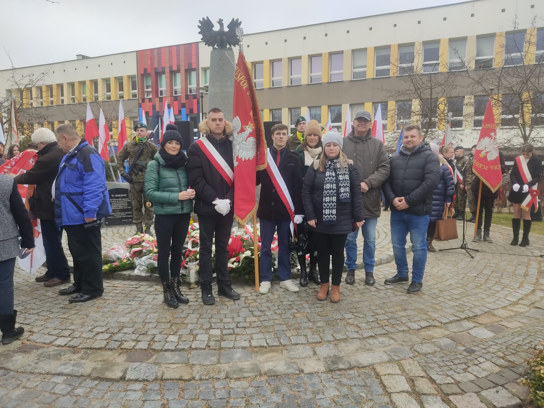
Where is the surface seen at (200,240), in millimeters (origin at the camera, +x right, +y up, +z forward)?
(-815, -419, 4176)

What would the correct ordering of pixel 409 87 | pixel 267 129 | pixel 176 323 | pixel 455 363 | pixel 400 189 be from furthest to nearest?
1. pixel 409 87
2. pixel 267 129
3. pixel 400 189
4. pixel 176 323
5. pixel 455 363

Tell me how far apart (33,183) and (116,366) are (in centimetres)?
288

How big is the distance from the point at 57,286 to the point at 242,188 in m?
2.94

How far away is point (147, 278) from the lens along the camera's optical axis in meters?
5.04

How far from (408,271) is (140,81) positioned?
32313 mm

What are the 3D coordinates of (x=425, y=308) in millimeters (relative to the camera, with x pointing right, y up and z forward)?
(1762, -1199, 4188)

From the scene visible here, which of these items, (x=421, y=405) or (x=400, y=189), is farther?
(x=400, y=189)

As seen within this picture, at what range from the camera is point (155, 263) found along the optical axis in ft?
16.8

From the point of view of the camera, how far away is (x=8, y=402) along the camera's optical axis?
8.26ft

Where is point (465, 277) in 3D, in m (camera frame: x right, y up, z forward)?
(2.85, -1.09, 5.36)

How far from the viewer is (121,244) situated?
6.94 metres

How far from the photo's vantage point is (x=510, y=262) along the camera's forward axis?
616 cm

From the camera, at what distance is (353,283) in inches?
194

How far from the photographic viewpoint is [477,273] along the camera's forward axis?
559cm

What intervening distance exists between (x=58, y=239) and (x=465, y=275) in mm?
5878

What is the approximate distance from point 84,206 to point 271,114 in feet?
83.2

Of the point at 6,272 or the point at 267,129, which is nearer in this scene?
the point at 6,272

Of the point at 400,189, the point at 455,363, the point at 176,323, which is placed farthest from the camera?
the point at 400,189

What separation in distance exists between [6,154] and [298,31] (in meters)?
22.5

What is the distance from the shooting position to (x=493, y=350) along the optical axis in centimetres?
326

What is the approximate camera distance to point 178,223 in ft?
13.4

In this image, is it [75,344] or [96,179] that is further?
[96,179]
